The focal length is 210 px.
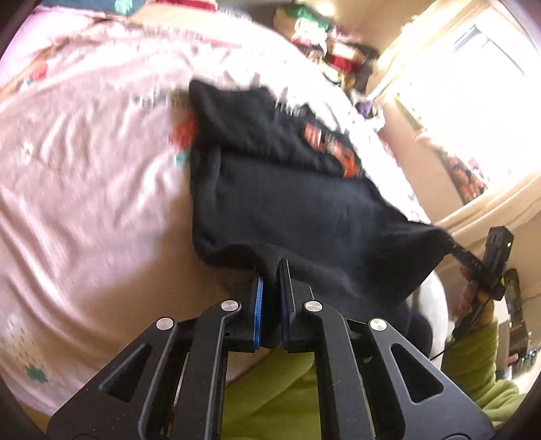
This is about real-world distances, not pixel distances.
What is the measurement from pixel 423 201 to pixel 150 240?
6.418 ft

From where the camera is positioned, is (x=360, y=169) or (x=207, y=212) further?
(x=360, y=169)

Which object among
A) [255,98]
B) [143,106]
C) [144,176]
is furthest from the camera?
[255,98]

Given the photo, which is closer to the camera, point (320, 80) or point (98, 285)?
point (98, 285)

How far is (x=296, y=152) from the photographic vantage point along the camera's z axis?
0.322m

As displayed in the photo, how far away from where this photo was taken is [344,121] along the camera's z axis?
652 mm

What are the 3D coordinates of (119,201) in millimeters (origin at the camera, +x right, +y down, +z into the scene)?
(-143, -14, 160)

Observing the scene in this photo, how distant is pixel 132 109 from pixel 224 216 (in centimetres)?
20.8

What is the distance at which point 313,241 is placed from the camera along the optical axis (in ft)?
0.852

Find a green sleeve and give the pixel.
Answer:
(473,365)

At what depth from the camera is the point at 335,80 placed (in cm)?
156.8

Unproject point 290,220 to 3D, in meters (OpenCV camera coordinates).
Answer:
(0.025, 0.006, 0.251)

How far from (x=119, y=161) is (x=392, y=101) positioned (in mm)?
2253

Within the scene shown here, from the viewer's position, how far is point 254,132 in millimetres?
283

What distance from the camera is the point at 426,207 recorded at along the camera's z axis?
1.445 metres

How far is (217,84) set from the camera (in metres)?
0.352

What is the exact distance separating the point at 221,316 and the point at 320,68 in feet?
6.391

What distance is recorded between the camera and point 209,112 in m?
0.255

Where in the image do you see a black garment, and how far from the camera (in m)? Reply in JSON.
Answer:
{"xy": [290, 209], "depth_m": 0.260}
